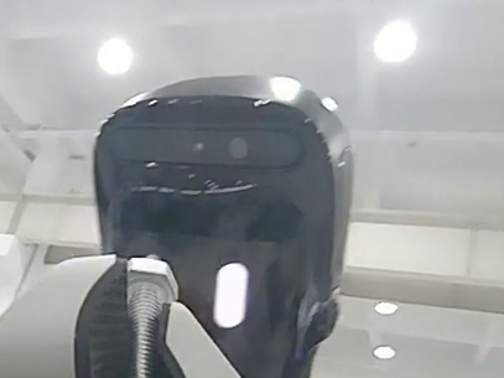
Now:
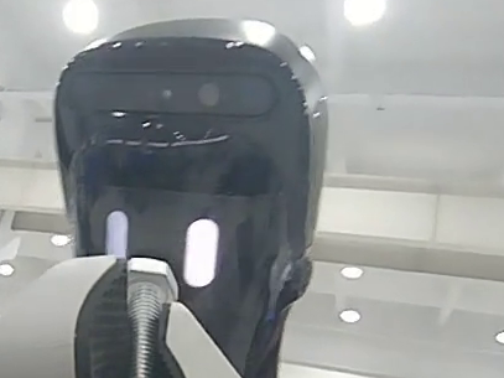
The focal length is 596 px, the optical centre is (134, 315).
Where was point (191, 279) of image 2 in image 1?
[220, 320]
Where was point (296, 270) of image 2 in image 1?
[323, 311]
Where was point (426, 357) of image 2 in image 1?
out of view
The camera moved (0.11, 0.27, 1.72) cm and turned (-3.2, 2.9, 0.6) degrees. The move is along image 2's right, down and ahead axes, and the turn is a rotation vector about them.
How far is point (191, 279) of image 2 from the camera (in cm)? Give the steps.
Same point in image 1: (220, 320)
Lens distortion: small
Corrected for the turn = (220, 320) rotated by (3.2, -2.9, -0.6) degrees = (189, 286)
Shift in y = 286 - 279 = 7 px, too small to triangulate
Depth by eye: about 33.8 cm
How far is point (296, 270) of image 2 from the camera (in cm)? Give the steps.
Same point in image 1: (323, 311)
Lens distortion: small
Corrected for the turn = (323, 311) rotated by (3.2, -2.9, -0.6) degrees = (290, 276)
Shift in x = 290 - 296 = -6 px, too small to triangulate
Depth by eye: about 35.3 cm
